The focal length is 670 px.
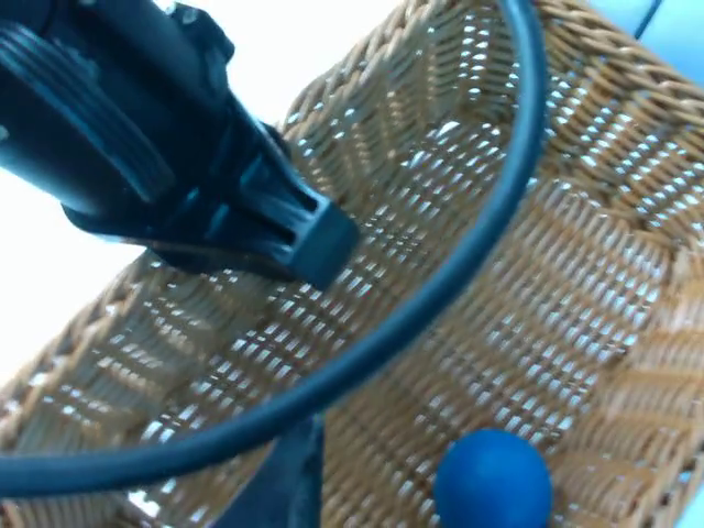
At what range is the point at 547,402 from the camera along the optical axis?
30.3 cm

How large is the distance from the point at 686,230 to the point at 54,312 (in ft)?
1.176

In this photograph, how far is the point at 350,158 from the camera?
0.296 meters

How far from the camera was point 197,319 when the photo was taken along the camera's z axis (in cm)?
27.0

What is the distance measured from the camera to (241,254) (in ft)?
0.633

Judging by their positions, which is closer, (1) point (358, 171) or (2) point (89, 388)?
(2) point (89, 388)

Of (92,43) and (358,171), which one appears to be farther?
(358,171)

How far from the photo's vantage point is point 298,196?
7.28 inches

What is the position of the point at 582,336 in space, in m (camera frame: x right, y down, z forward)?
(0.108, 0.025, 0.313)

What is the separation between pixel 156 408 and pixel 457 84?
0.203 meters

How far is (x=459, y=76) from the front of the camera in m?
0.320

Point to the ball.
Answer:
[493,480]

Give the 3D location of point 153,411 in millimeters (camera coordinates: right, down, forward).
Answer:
(-83, 54, 284)

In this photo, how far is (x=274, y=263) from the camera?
188 millimetres

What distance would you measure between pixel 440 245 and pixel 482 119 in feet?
0.235

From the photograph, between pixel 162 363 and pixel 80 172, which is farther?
pixel 162 363

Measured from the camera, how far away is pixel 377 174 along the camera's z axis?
32.3 cm

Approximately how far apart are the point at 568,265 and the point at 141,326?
0.654ft
